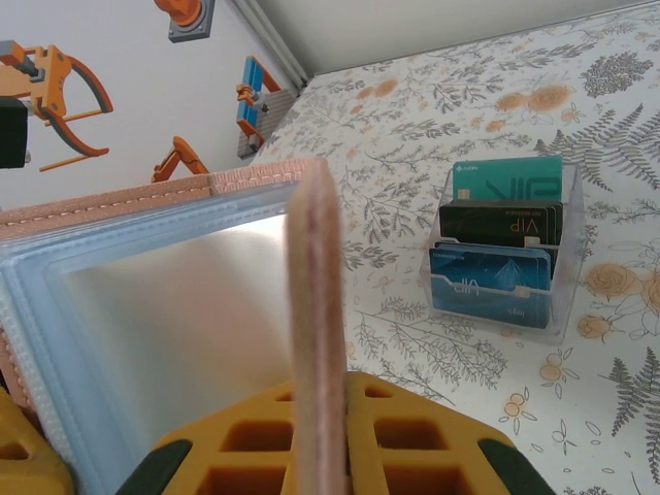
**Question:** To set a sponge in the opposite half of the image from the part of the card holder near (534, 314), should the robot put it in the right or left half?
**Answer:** left

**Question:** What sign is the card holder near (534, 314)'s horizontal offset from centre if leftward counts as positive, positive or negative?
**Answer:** negative

